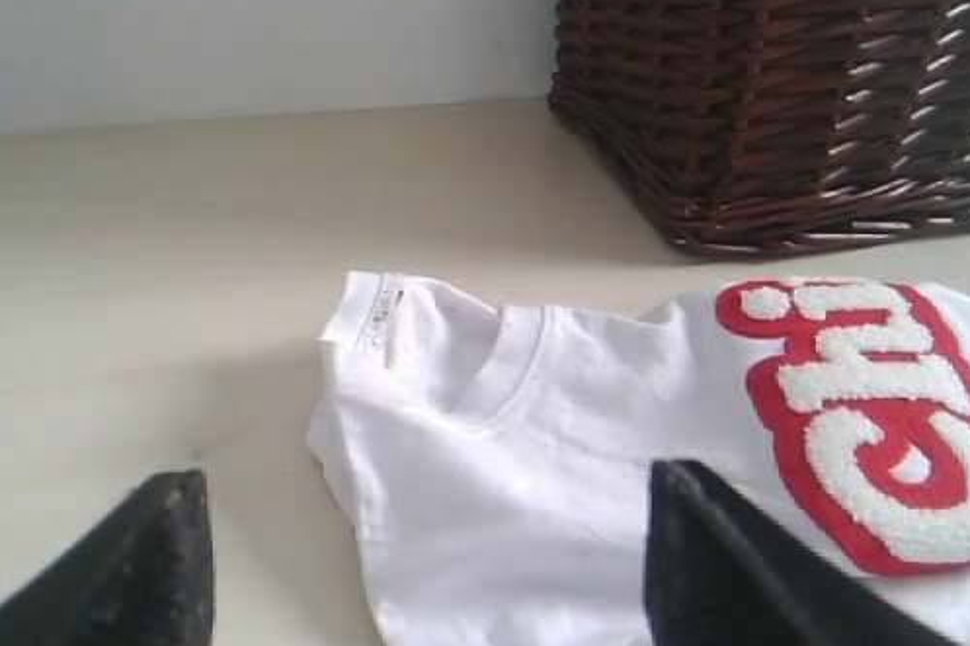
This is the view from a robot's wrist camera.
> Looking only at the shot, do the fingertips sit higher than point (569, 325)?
No.
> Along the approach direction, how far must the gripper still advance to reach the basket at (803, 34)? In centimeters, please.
36.4 cm.
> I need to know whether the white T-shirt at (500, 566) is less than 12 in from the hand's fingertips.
Yes.
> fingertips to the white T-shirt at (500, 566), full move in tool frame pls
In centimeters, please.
2.7 cm to the right, then 13.5 cm down, then 17.2 cm forward.
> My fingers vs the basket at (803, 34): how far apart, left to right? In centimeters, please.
17.9 cm to the right.
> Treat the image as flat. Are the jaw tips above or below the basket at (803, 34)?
Below.
